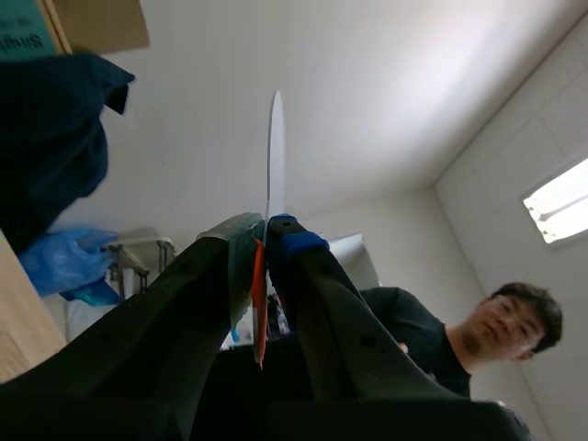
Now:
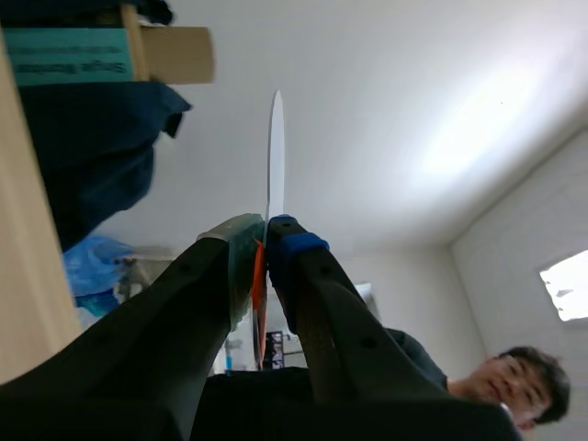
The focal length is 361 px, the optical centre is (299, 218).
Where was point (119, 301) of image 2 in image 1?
[114, 289]
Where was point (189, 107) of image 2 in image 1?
[133, 77]
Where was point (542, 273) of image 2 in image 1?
[525, 200]
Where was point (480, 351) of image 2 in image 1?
[474, 285]
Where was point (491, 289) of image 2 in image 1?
[479, 223]
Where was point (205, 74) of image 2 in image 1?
[141, 39]
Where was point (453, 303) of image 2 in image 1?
[443, 241]
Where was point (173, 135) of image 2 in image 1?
[120, 111]
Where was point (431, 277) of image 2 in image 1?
[419, 219]
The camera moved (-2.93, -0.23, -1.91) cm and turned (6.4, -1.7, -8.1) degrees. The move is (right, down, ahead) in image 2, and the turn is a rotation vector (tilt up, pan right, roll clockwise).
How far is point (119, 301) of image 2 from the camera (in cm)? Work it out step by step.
Same point in image 1: (114, 289)
Lens distortion: small
Corrected for the turn = (114, 289) rotated by (-6.4, 1.7, 8.1) degrees = (112, 304)
Shift in x = 112 - 119 = -7 px, too small to triangulate
Depth: about 192.7 cm
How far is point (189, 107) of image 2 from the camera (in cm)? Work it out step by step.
Same point in image 1: (133, 77)
Lens distortion: small
Corrected for the turn = (133, 77) rotated by (-6.4, 1.7, 8.1) degrees = (169, 103)
Shift in x = 169 - 189 = -20 px
Pixels from centre = 169 - 299 = -130 px
Depth = (focal length * move right - pixels from centre * move ahead) / shift = (361 * (-2.93) - (-130) * (-1.91)) / (-20) = (-1057.73 - 248.3) / (-20) = -1306.03 / (-20) = 65.3 cm
